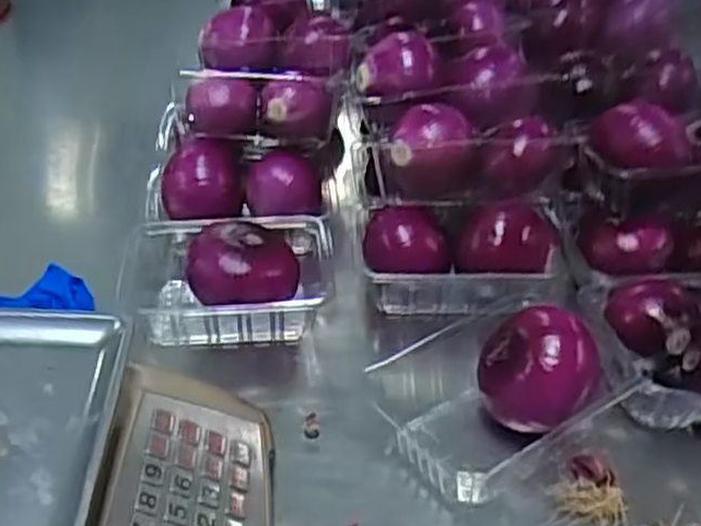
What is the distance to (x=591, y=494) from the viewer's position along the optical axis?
0.560 metres

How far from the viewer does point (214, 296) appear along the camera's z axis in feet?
2.218

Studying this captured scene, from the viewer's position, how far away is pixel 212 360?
2.237ft

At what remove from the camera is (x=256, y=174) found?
769 millimetres

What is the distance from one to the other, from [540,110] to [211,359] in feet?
1.218

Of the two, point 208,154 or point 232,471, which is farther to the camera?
point 208,154

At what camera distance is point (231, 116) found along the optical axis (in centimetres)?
81.7

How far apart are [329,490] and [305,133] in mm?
372

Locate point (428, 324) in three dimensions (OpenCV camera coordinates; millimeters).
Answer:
(66, 53, 720)

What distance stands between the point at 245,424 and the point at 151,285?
25.1cm

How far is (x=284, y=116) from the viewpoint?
0.793 metres

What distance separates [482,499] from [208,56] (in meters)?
0.521

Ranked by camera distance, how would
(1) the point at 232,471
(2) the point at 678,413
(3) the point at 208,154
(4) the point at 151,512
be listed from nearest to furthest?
(4) the point at 151,512 → (1) the point at 232,471 → (2) the point at 678,413 → (3) the point at 208,154

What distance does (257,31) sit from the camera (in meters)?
0.858

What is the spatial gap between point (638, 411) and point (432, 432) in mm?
147

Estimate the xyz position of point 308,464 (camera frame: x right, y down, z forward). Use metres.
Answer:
(-0.030, 0.144, 0.588)

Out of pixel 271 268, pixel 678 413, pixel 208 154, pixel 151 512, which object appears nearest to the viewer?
pixel 151 512

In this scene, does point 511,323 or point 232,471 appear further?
point 511,323

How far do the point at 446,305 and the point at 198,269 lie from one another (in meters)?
0.216

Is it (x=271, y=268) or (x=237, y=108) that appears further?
(x=237, y=108)

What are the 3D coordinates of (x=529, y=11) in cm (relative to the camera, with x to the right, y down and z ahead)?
(19.1, -27.0, 93.0)

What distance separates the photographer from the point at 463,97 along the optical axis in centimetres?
76.2

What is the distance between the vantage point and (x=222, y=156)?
763 millimetres
